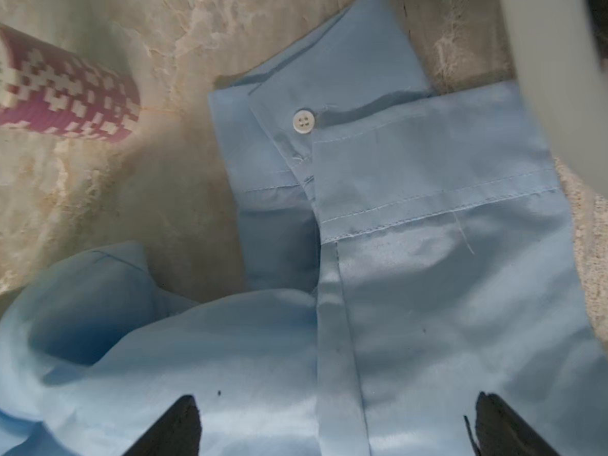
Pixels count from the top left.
<question>Moving the pale button at [303, 120] toward the fabric at [416, 303]: is that a move to the left or to the right in this view?</question>
<answer>right</answer>
<question>Would advancing the gripper 7 centimeters along its pointing direction leave the fingertips short of the point level with the fabric at [416, 303]? True or false?</question>
<answer>false</answer>
<question>The fabric at [416, 303] doesn't move. Which direction in the frame, up or down, does the pale button at [303, 120] have to travel to reach it?</question>
<answer>down</answer>
<question>do the fingertips overshoot the pale button at [303, 120] when the gripper goes 6 centimeters forward? True or false?</question>
<answer>false</answer>
